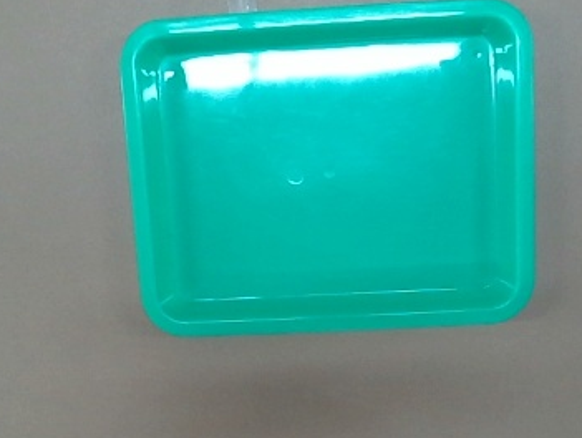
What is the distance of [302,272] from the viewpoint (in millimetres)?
568

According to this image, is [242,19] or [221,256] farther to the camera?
[221,256]

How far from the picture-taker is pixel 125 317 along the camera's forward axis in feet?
1.917

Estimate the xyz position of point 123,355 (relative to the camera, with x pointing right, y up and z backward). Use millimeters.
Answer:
(-154, -126, -589)

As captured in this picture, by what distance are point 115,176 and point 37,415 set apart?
240mm

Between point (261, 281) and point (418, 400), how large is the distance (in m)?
0.180

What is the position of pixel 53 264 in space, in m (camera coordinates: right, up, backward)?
(-0.215, -0.042, -0.582)

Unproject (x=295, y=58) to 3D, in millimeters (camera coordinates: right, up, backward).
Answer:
(4, 134, -547)

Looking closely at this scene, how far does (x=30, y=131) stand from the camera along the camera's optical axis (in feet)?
1.867

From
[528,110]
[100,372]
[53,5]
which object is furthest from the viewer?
[100,372]

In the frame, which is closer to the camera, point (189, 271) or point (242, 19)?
point (242, 19)

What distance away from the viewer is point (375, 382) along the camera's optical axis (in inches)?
22.77

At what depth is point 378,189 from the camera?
556mm

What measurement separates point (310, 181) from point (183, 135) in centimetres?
11.7

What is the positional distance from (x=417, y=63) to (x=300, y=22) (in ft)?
0.338

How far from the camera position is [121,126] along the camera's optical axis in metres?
0.564

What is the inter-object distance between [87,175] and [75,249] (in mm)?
68

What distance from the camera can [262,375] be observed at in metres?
0.583

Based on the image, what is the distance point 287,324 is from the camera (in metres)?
0.547

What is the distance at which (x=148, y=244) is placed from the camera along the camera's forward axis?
0.535 metres

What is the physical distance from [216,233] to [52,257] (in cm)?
15.2

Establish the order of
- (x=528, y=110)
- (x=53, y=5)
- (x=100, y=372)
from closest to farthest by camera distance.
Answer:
(x=528, y=110)
(x=53, y=5)
(x=100, y=372)
